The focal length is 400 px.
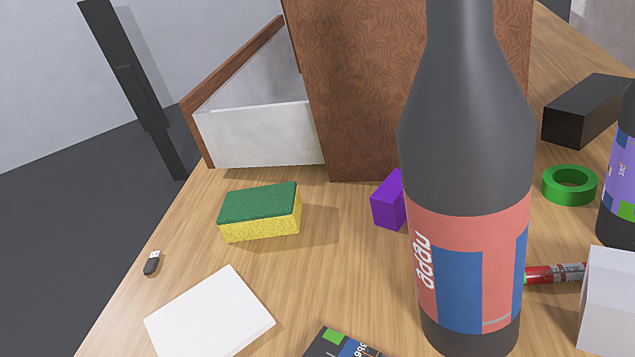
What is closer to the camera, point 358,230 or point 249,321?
point 249,321

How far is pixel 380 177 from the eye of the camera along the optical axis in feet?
1.694

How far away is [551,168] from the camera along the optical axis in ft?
1.433

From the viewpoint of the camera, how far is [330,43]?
0.428 metres

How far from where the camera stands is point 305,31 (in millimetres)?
427

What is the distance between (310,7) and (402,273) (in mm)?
282

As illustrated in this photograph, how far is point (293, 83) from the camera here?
831 millimetres

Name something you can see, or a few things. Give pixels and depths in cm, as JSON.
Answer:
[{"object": "sponge", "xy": [261, 212], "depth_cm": 46.2}, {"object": "block", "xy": [584, 110], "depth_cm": 46.1}, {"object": "USB stick", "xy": [152, 263], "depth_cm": 47.8}]

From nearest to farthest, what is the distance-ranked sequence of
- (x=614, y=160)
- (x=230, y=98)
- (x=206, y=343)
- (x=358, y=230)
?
(x=614, y=160)
(x=206, y=343)
(x=358, y=230)
(x=230, y=98)

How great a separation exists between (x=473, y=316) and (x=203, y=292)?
0.888 ft

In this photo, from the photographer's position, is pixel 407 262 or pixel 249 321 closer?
pixel 249 321

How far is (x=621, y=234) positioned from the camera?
0.343 m

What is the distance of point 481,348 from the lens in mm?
291

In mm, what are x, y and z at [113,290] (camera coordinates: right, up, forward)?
(-908, -496, 1791)

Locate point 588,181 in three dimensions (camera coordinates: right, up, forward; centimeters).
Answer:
(27.4, -0.3, 40.8)

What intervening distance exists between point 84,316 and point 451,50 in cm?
194.0

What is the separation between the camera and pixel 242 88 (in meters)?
0.681

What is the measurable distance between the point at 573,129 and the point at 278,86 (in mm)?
529
